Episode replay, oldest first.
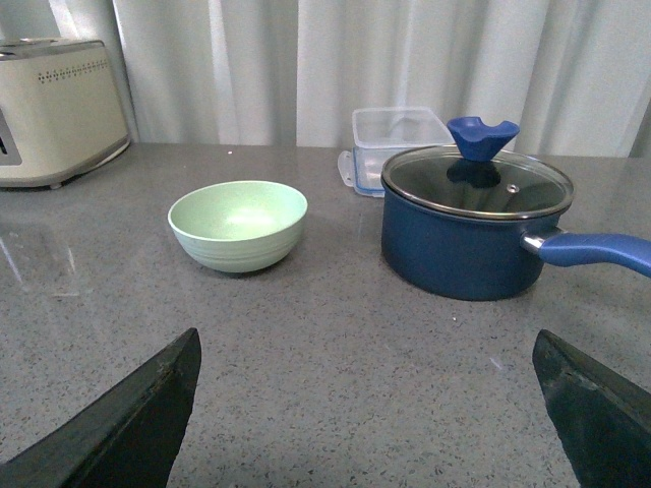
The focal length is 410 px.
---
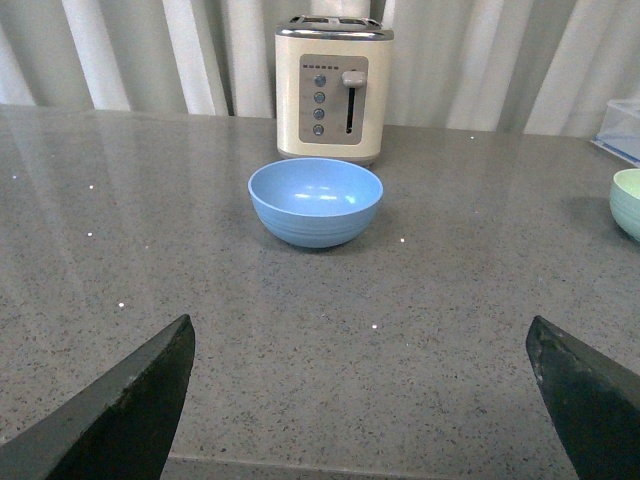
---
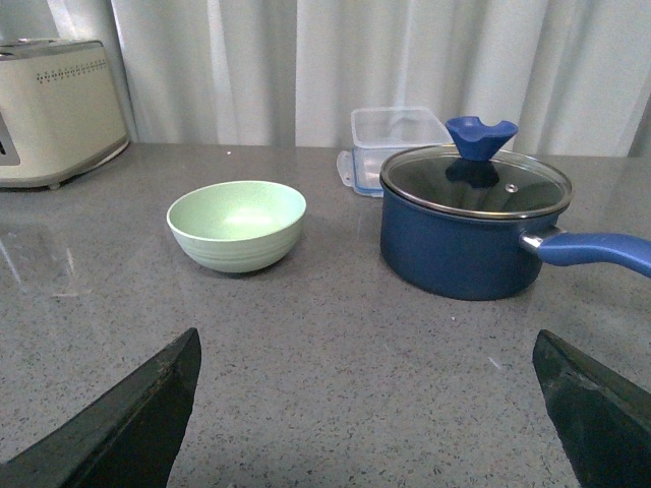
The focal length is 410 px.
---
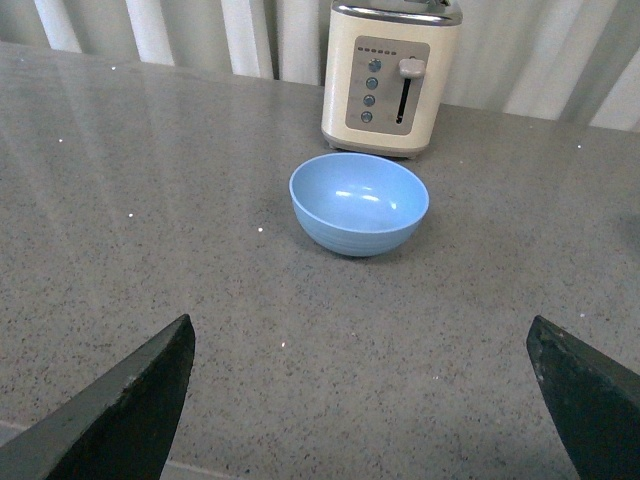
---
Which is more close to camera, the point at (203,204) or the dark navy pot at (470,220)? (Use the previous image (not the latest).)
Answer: The dark navy pot at (470,220)
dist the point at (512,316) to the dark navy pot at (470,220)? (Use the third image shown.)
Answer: Approx. 0.097 m
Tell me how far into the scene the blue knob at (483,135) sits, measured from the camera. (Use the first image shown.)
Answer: Approx. 0.340 m
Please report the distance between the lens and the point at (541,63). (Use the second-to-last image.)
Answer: Approx. 0.665 m
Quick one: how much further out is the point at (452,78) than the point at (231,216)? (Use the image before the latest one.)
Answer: Approx. 0.237 m
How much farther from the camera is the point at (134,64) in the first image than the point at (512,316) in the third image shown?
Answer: 0.354 m
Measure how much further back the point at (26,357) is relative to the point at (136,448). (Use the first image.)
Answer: Approx. 0.231 m
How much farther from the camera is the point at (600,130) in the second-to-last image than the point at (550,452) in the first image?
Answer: 0.465 m
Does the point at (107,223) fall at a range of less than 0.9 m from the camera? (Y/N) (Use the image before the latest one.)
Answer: Y
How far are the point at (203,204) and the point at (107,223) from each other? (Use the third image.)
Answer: Approx. 0.155 m
